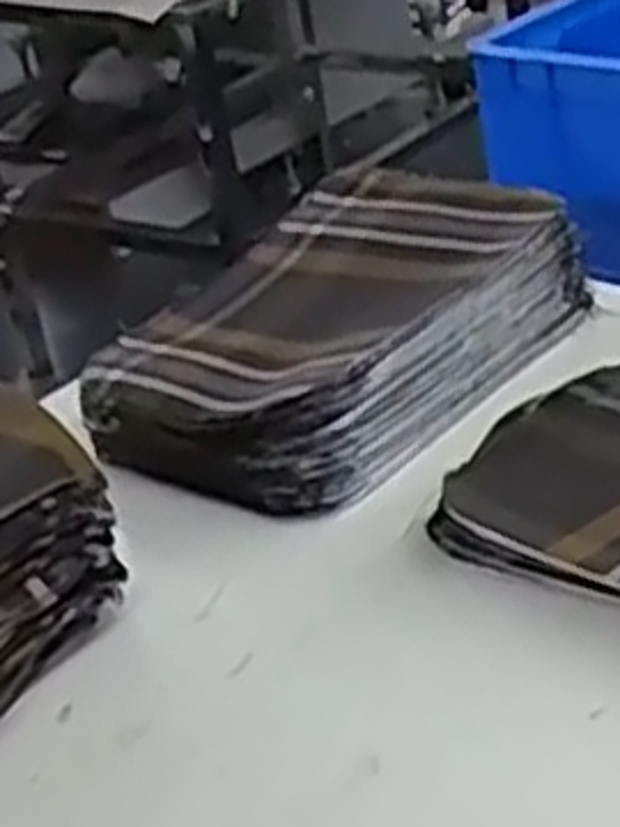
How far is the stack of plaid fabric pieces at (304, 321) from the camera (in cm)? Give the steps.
Endpoints: (165, 482), (549, 192)
Real size ≈ 20.3 cm
Apparent size = √((549 - 165)² + (482 - 192)²) = 481 px
Focal length ≈ 1540 px
Depth = focal length · real size / apparent size = 1540 · 20.3 / 481 = 65.0 cm
